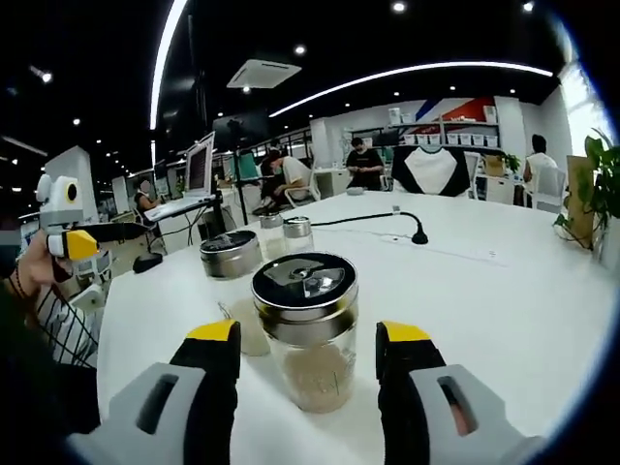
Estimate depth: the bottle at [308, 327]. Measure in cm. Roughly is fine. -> 8 centimetres.
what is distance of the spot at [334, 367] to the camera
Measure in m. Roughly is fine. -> 0.09 metres.
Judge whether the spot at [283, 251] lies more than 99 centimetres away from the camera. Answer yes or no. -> No.
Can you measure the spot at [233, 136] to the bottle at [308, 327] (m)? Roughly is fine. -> 2.01 metres.
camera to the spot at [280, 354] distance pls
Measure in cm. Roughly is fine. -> 9 centimetres.
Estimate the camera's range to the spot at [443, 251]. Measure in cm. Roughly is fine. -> 33 centimetres.
